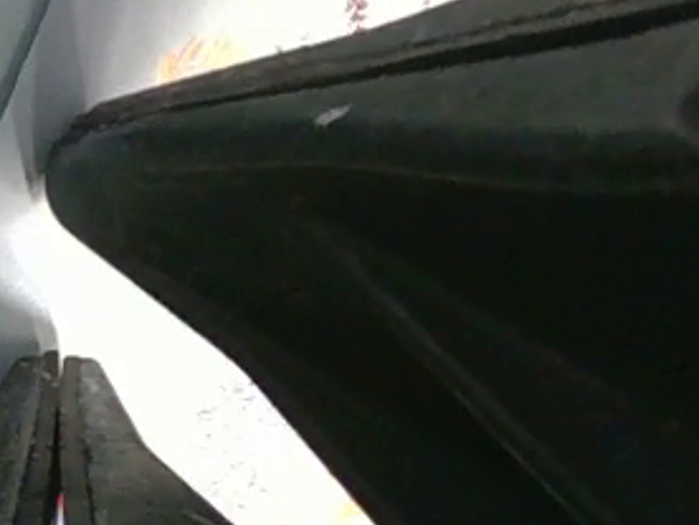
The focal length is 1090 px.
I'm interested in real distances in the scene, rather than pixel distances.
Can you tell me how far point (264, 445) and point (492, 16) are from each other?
15.0cm

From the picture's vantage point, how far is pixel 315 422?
115mm

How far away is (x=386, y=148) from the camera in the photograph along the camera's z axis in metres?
0.088

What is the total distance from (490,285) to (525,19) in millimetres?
21

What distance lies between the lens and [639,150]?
0.073m

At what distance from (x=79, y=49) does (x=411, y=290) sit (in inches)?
1.89

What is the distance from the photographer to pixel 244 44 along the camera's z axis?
0.480 ft

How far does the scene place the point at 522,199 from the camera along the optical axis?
0.278 feet

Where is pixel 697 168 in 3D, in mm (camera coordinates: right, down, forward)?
(19, -5, 70)

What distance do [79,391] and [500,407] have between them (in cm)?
4.9

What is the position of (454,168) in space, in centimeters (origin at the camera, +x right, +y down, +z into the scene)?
(0.7, -0.7, 8.5)

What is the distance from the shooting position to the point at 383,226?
96mm

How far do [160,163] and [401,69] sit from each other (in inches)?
1.03

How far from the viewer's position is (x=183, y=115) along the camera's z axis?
4.22 inches

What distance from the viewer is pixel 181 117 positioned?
0.106 m

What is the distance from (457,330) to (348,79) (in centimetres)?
2.3

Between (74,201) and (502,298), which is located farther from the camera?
(74,201)

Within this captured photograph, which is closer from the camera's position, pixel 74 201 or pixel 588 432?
pixel 588 432

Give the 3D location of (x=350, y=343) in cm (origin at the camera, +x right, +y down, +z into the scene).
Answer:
(0.0, 0.8, 10.9)

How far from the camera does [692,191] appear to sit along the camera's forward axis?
0.236ft
